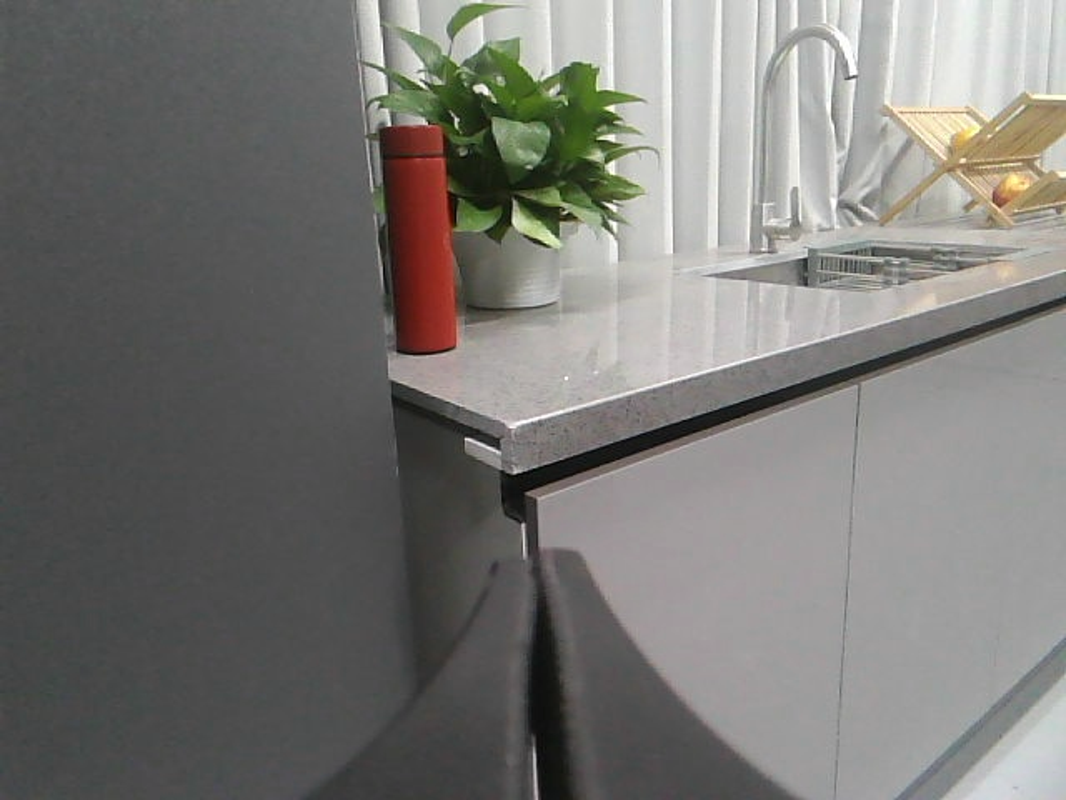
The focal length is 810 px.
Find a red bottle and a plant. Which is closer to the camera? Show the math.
Red bottle: pixel (417, 239), depth ≈ 88.4 cm
Plant: pixel (515, 144), depth ≈ 103.0 cm
Compare the depths: 88.4 < 103.0
Closer to the camera: red bottle
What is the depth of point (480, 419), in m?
0.721
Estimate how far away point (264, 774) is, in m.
0.593
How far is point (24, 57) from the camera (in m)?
0.409
